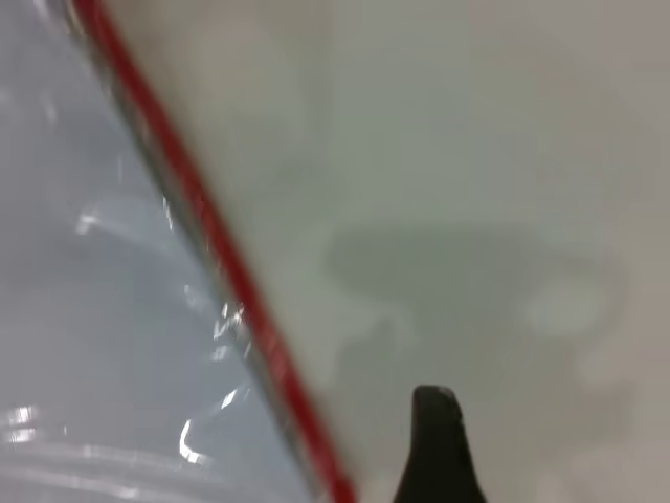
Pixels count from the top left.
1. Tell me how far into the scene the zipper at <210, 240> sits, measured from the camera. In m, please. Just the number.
0.276
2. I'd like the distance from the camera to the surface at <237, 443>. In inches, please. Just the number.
11.0
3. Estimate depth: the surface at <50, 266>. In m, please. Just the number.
0.273
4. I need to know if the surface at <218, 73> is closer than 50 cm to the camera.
yes
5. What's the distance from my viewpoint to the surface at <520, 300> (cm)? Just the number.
28.5
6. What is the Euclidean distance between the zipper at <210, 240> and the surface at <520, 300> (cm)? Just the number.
13.9
